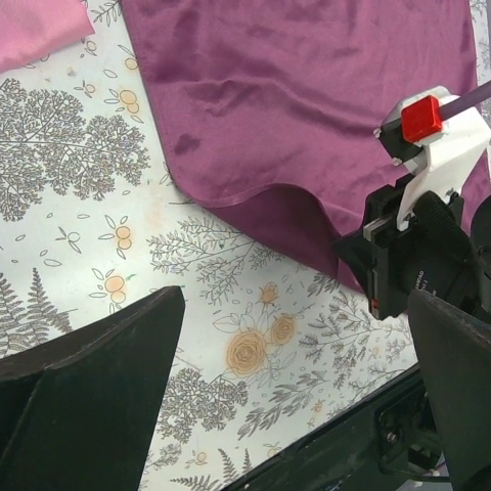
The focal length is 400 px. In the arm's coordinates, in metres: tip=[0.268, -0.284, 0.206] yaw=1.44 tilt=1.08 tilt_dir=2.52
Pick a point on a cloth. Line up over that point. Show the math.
Cloth: at (20, 31)
Where the gripper would land: (130, 276)
Offset right in the image ≈ -0.069 m
Offset up in the image ≈ 0.147 m
Image right, in the arm's axes = (cos(yaw), sin(yaw)) = (cos(1.44), sin(1.44)) = (0.130, 0.991)
Image up, in the arm's axes = (-sin(yaw), cos(yaw)) = (-0.991, 0.130)
Move = offset right × image right + offset up × image up = -0.069 × (0.130, 0.991) + 0.147 × (-0.991, 0.130) = (-0.155, -0.049) m
Goal = tip + move = (0.268, -0.284) + (-0.155, -0.049) = (0.113, -0.333) m
Distance to move = √((-0.155)² + (-0.049)²) = 0.163 m
Lined up before the move (within 0.02 m)? 0.163 ≥ 0.02, so no
